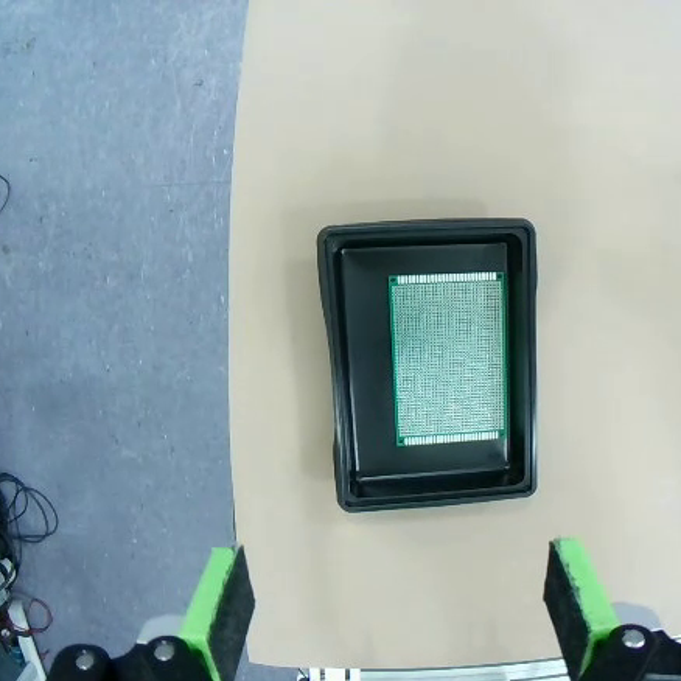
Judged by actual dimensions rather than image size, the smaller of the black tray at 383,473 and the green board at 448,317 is the green board.
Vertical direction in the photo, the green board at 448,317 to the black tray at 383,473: down.
